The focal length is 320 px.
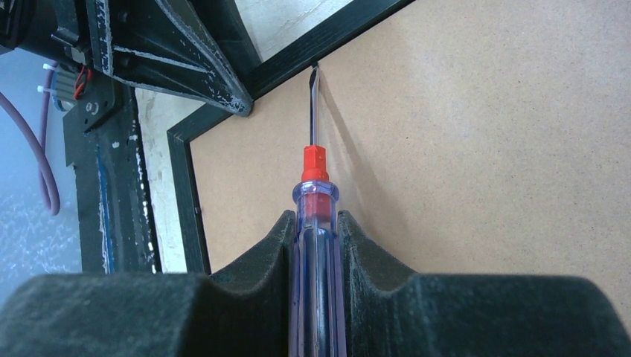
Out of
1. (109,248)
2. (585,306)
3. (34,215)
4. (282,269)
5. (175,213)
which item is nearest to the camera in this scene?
(585,306)

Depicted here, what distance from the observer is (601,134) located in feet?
0.41

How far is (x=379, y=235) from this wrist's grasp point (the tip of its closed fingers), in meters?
0.04

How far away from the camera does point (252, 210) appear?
208mm

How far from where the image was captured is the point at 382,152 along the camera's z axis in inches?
6.61

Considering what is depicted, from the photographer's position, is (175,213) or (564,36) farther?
(175,213)

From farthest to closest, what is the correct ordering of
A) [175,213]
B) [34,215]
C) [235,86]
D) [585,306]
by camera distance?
[34,215] → [175,213] → [235,86] → [585,306]

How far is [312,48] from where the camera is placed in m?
0.20

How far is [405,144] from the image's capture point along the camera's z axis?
16.2 cm

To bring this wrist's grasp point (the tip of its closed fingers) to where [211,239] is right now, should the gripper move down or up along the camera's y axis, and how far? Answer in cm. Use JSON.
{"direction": "down", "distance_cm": 2.3}

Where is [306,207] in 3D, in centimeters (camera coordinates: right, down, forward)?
(-0.6, 0.9, 13.3)

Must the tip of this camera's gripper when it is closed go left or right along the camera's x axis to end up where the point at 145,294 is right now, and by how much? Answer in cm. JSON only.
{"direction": "left", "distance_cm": 1.7}

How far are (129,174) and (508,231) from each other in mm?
322

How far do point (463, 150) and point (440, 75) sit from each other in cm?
3.9

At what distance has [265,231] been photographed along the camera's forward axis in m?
0.20

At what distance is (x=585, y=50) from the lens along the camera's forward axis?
130 millimetres

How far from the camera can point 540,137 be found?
134mm

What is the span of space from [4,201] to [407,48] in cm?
58.3

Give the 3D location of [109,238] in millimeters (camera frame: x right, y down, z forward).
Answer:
(-208, 53, 314)

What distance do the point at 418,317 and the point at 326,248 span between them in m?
0.08

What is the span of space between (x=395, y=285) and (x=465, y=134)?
0.11 metres

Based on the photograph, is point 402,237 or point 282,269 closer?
point 282,269

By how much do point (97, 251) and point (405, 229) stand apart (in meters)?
0.31

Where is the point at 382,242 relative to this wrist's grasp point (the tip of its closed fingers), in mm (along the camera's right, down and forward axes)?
(32, 15, 14)

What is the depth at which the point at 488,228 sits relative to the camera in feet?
0.46

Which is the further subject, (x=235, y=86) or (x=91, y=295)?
(x=235, y=86)

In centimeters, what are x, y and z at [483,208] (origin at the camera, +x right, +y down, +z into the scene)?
(7.1, 1.1, 14.2)
